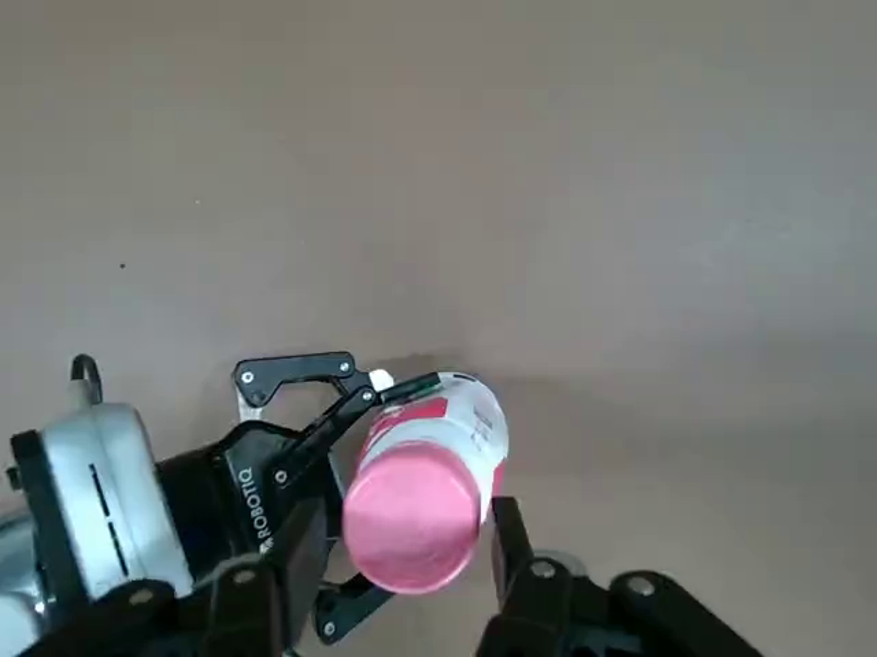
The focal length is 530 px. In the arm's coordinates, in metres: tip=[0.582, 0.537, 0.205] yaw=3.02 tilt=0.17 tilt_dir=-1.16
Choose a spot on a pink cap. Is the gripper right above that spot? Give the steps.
Pink cap: pixel (413, 505)
Where the gripper would land: (411, 516)
Gap right in the image ≈ 0.002 m
Gap up in the image ≈ 0.006 m
Image right, in the arm's axes = (cos(yaw), sin(yaw)) = (cos(3.02), sin(3.02)) = (-0.993, 0.121)
Image up, in the arm's axes = (-sin(yaw), cos(yaw)) = (-0.121, -0.993)
Move = gap right · image right + gap up · image up = 0.002 · (-0.993, 0.121) + 0.006 · (-0.121, -0.993) = (-0.003, -0.006) m
Goal = tip + move = (0.582, 0.537) + (-0.003, -0.006) = (0.579, 0.531) m
Distance to move = √((-0.003)² + (-0.006)²) = 0.007 m
Lined up (within 0.02 m)? 0.007 < 0.02, so yes
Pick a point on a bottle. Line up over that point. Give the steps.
Bottle: pixel (428, 479)
Where the gripper would land: (411, 516)
Gap right in the image ≈ 0.005 m
Gap up in the image ≈ 0.014 m
Image right, in the arm's axes = (cos(yaw), sin(yaw)) = (cos(3.02), sin(3.02)) = (-0.993, 0.121)
Image up, in the arm's axes = (-sin(yaw), cos(yaw)) = (-0.121, -0.993)
Move = gap right · image right + gap up · image up = 0.005 · (-0.993, 0.121) + 0.014 · (-0.121, -0.993) = (-0.007, -0.013) m
Goal = tip + move = (0.582, 0.537) + (-0.007, -0.013) = (0.575, 0.524) m
Distance to move = √((-0.007)² + (-0.013)²) = 0.015 m
Lined up to begin with (within 0.02 m)? 0.015 < 0.02, so yes
